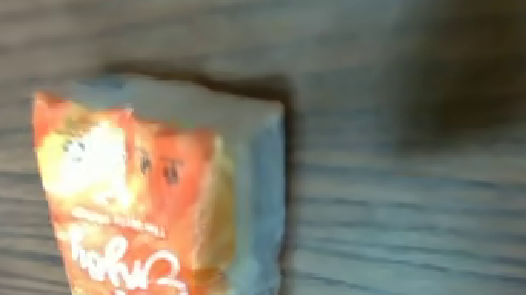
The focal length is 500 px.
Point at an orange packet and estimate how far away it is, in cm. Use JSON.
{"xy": [162, 149], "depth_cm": 9.8}
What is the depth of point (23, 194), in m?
0.156
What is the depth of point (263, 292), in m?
0.126
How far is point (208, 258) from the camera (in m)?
0.103
